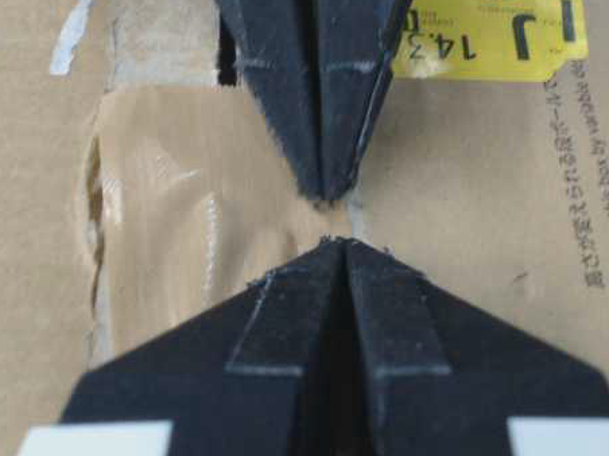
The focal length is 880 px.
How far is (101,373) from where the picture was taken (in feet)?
0.315

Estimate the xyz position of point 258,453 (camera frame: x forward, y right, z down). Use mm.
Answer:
(78, -4, 20)

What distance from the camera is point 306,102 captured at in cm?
16.2

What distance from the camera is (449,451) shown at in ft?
0.269

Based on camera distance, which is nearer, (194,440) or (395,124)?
(194,440)

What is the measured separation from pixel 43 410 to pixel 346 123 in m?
0.073

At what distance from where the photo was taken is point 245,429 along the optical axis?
82 millimetres

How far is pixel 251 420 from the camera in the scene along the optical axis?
0.082m

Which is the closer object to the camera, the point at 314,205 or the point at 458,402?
the point at 458,402

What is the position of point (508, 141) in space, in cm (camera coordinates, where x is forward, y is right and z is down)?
(18.5, 4.4, -1.8)

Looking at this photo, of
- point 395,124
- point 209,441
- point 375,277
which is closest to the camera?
point 209,441

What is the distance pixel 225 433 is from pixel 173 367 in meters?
0.015

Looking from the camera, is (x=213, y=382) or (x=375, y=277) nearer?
(x=213, y=382)

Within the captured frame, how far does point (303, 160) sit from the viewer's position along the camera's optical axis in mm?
166

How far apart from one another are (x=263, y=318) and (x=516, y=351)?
0.109 ft

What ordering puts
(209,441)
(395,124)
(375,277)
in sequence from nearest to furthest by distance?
(209,441) → (375,277) → (395,124)

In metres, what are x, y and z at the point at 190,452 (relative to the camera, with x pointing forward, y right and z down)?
(0.082, -0.011, 0.021)

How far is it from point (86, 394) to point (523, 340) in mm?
51

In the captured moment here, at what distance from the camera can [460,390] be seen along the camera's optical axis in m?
0.091

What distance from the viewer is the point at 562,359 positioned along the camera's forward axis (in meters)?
0.099

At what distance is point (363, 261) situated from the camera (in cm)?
14.6
